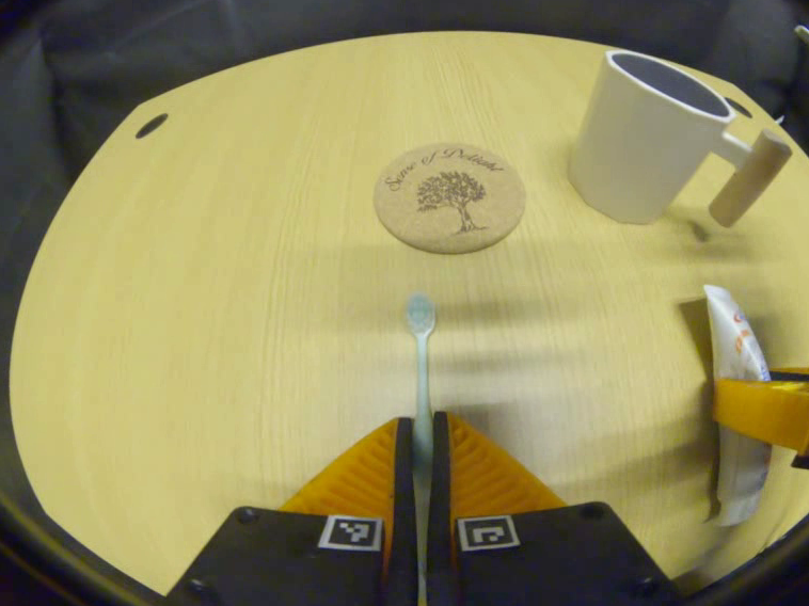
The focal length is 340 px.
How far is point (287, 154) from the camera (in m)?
0.235
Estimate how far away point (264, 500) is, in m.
0.136
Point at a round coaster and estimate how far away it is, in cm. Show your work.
Location: (448, 189)
Opposite edges: (374, 198), (524, 198)
Size in pixels = 524 - 374 = 150 px
True size ≈ 9.3 cm
Depth = focal length * true size / size in pixels = 340 * 9.3 / 150 = 21.1 cm
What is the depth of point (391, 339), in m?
0.171
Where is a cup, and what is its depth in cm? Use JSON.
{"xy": [657, 117], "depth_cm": 12.0}
